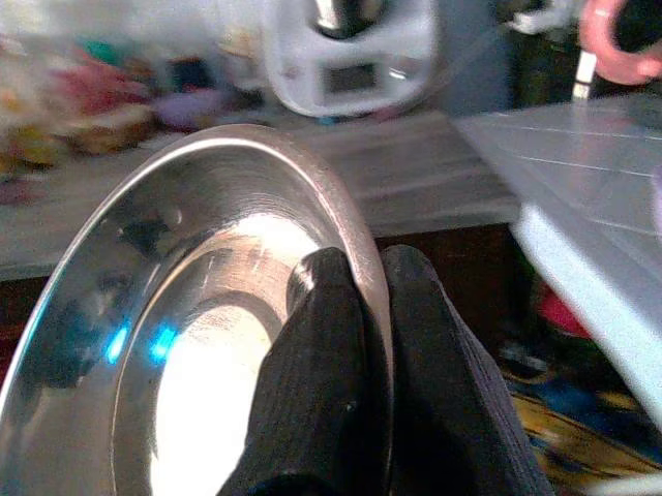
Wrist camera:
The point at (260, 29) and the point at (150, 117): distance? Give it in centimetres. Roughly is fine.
roughly 29 centimetres
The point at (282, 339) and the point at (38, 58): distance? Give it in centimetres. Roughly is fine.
roughly 112 centimetres
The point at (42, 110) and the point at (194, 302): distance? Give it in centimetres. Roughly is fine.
roughly 86 centimetres
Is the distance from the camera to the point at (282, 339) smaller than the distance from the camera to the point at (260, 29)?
Yes.
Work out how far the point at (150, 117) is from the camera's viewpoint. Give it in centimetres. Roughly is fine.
The point at (150, 117) sits about 81 centimetres away.
